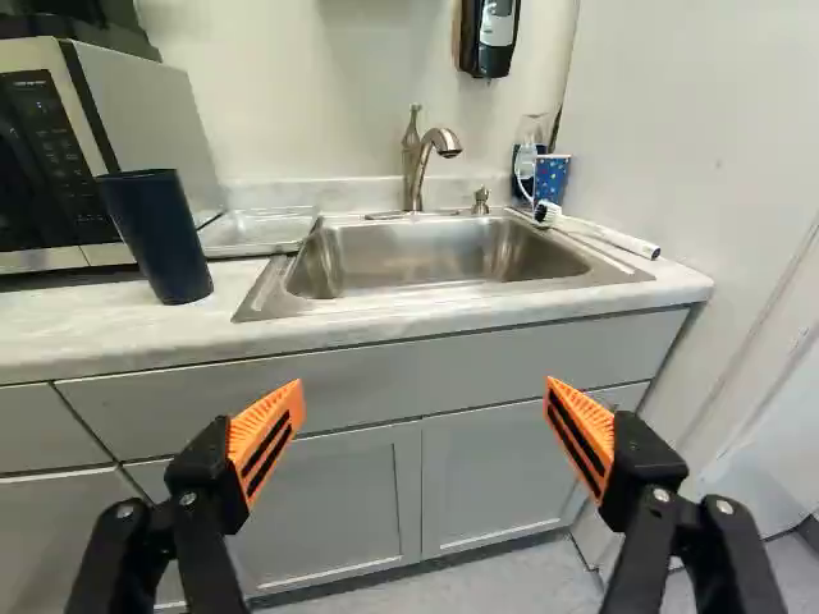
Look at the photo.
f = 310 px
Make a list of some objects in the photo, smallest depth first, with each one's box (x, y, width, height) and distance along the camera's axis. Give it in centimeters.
dark blue cup: [96, 169, 118, 135]; 36.2 cm
gray cabinet: [56, 308, 631, 152]; 40.0 cm
gray cabinet: [127, 422, 294, 172]; 58.1 cm
metal faucet: [404, 128, 58, 84]; 59.2 cm
gray cabinet: [422, 382, 226, 176]; 64.1 cm
black soap dispenser: [458, 0, 64, 79]; 66.9 cm
white dish brush: [516, 201, 144, 60]; 69.2 cm
clear plastic tray: [198, 207, 119, 51]; 70.1 cm
blue polka dot cup: [535, 154, 37, 51]; 77.8 cm
stainless steel sink: [234, 214, 419, 108]; 81.0 cm

